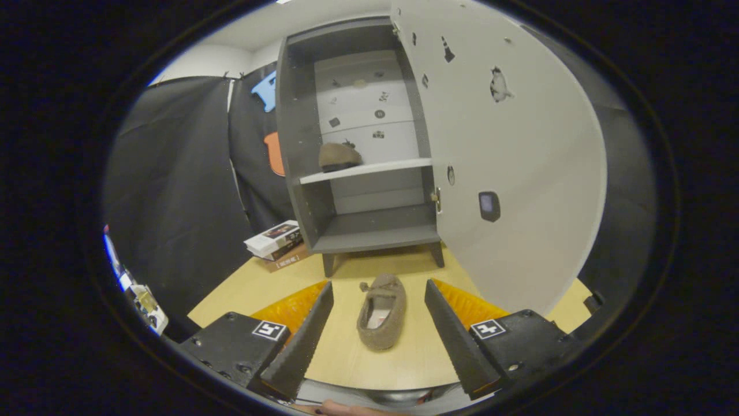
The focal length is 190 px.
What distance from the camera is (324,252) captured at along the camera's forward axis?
480 mm

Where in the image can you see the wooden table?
[404, 358]

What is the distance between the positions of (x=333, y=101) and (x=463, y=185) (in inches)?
24.26

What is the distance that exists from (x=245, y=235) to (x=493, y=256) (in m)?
1.181

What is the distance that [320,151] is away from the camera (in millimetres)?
455

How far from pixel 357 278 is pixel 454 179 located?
0.413 metres

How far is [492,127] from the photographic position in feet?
0.505

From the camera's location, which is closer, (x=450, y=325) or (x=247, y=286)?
(x=450, y=325)

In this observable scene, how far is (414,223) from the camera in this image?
53.6cm

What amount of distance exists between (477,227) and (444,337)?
20.4cm

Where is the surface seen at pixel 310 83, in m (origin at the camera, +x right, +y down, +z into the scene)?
(-0.246, -0.554, 0.511)

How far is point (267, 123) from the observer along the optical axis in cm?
80.7

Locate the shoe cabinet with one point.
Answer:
(352, 144)

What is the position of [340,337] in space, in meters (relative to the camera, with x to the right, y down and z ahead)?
(-0.071, 0.307, 0.294)

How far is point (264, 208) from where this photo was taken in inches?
37.30

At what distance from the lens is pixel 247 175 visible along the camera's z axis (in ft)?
2.836

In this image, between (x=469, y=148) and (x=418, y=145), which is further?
(x=418, y=145)

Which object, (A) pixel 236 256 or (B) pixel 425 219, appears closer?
(B) pixel 425 219

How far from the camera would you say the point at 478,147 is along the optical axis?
0.197 meters
